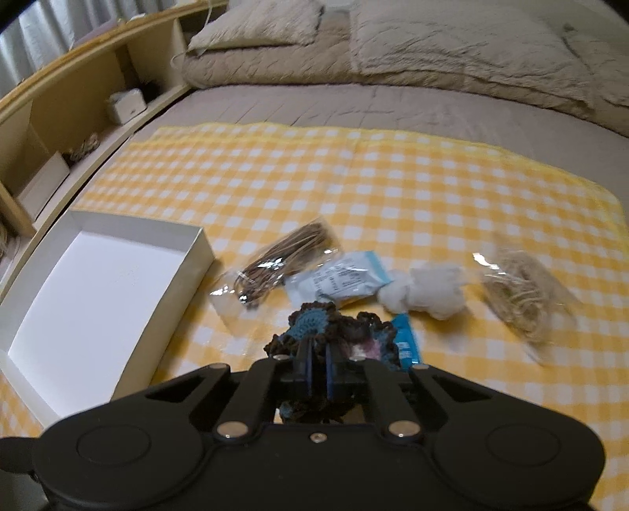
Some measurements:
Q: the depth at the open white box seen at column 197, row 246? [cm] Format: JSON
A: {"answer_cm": 28.5}
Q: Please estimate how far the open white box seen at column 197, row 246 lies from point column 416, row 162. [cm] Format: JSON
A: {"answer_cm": 31.3}
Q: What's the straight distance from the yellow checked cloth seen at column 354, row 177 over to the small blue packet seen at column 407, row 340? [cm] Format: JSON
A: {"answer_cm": 24.4}
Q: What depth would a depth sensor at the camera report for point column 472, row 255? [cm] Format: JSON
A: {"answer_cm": 28.2}
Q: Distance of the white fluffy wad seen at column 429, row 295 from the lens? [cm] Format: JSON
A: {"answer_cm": 22.1}
